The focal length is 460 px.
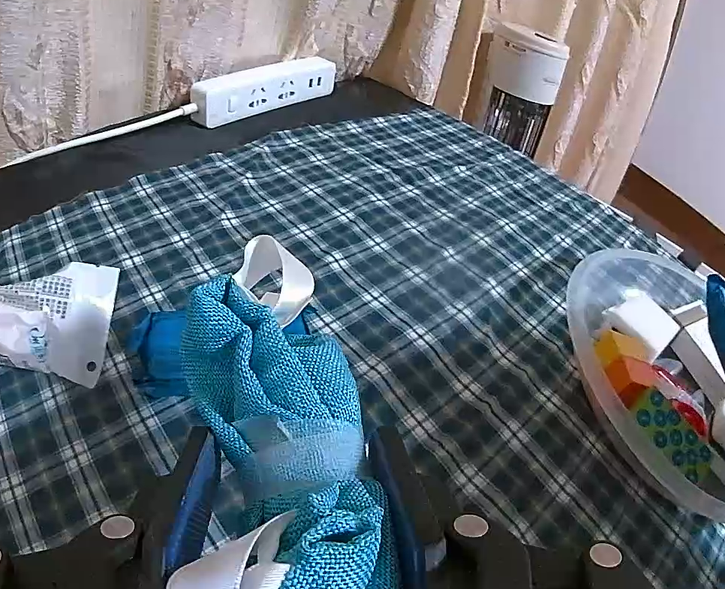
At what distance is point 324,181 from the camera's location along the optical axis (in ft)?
1.220

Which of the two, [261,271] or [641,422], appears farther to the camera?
[641,422]

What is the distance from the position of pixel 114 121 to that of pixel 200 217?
0.187 meters

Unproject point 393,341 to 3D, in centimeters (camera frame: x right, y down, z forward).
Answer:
(1.8, 2.6, 25.7)

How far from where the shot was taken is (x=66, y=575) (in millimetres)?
53

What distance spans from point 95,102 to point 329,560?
441 millimetres

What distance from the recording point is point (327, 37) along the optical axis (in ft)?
1.638

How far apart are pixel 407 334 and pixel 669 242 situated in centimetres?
68.7

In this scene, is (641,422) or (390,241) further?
(390,241)

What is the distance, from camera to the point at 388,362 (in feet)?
0.805

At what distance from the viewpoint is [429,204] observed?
374 mm

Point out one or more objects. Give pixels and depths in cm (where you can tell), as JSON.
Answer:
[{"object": "teal mesh pouch", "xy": [288, 399]}, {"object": "checked cloth", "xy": [446, 241], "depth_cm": 33.7}]

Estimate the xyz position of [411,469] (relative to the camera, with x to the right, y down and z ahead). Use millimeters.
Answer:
(12, 39, 98)

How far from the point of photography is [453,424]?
0.742ft

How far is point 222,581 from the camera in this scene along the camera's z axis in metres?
0.067

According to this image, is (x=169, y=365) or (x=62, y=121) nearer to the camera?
(x=169, y=365)

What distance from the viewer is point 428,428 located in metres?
0.223

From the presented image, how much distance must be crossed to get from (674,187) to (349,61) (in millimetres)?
2418
